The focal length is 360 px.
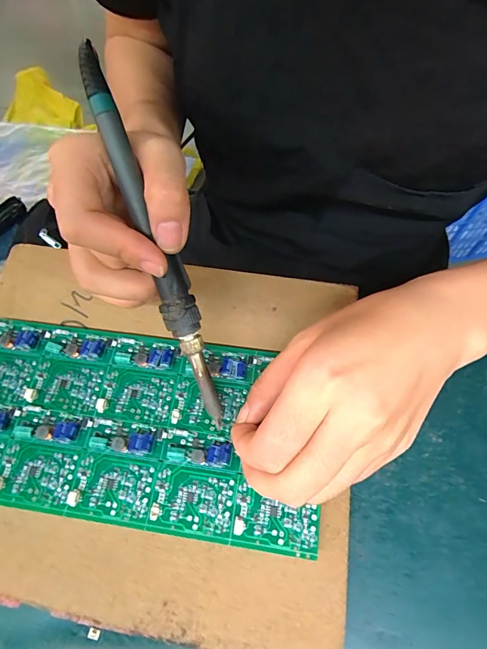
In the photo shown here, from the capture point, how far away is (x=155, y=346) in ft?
0.767

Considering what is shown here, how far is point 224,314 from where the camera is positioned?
0.816 ft

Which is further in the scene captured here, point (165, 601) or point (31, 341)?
point (31, 341)

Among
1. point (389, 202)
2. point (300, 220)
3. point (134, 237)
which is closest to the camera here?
point (134, 237)

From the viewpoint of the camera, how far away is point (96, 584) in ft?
0.629

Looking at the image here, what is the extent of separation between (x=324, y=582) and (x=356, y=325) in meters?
0.134

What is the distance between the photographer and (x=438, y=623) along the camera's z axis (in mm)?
192

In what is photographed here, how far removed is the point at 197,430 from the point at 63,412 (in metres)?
0.082

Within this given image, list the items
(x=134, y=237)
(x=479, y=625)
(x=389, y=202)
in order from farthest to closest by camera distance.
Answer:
(x=389, y=202) > (x=479, y=625) > (x=134, y=237)

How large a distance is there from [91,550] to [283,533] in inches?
4.12

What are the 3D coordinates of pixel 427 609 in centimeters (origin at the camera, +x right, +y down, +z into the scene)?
(9.8, 15.2, 19.5)

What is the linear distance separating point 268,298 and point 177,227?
0.095m

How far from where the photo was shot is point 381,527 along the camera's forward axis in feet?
0.690

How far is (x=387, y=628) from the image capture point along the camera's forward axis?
0.191 m

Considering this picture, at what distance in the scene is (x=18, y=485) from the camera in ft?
0.666

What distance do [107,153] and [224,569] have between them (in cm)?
22.1

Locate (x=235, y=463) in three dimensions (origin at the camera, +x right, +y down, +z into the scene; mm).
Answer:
(-5, 78, 204)

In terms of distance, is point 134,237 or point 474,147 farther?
point 474,147

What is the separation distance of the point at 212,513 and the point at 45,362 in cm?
13.8

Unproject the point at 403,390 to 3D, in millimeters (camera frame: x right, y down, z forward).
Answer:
(69, 28, 156)

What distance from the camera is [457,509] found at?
0.698 feet

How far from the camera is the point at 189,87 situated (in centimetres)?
25.3
